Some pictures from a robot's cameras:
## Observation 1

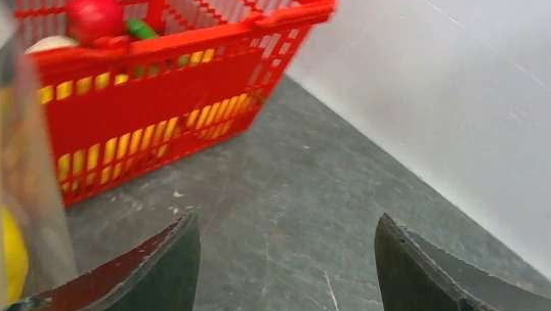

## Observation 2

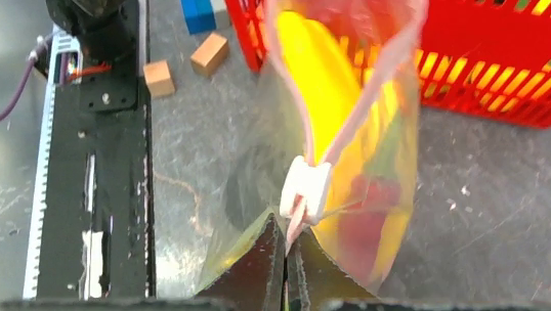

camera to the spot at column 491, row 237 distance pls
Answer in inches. About 18.4 in from the camera.
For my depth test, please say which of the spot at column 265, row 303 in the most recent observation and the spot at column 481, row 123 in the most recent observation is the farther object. I'd go with the spot at column 481, row 123 in the most recent observation.
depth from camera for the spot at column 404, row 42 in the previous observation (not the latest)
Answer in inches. 27.6 in, roughly.
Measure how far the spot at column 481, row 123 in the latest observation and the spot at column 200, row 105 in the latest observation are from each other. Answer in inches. roughly 13.7 in
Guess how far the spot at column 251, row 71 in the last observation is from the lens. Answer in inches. Estimated at 22.2 in.
